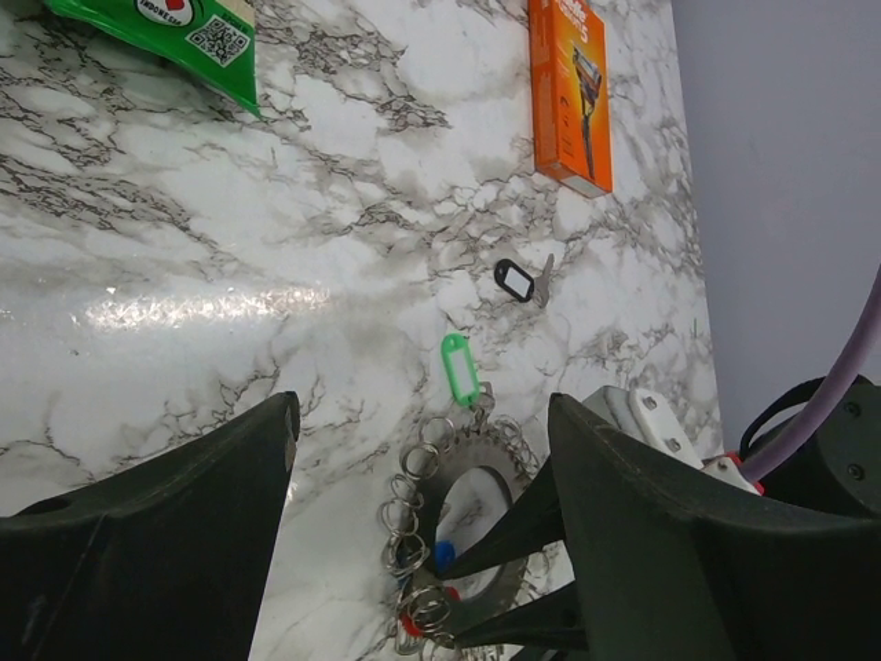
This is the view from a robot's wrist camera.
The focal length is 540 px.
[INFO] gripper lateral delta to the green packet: left by 9 centimeters
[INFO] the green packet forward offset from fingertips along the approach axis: 14 centimeters
